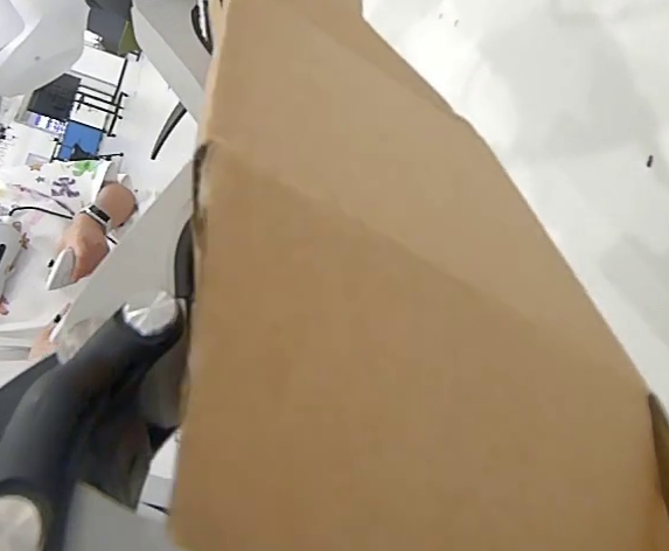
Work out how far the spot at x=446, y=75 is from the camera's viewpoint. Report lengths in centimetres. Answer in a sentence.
The distance between the lens and the spot at x=446, y=75 is 35.2 centimetres.
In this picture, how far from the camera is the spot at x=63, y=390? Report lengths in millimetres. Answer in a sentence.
The estimated depth of the spot at x=63, y=390 from the camera is 70 millimetres.
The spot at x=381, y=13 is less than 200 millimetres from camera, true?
No
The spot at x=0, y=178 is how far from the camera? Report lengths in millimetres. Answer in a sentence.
The camera is separated from the spot at x=0, y=178 by 932 millimetres.
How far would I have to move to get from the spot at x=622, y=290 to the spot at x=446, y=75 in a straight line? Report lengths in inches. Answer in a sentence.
A straight line from the spot at x=622, y=290 to the spot at x=446, y=75 would be 7.1 inches long.
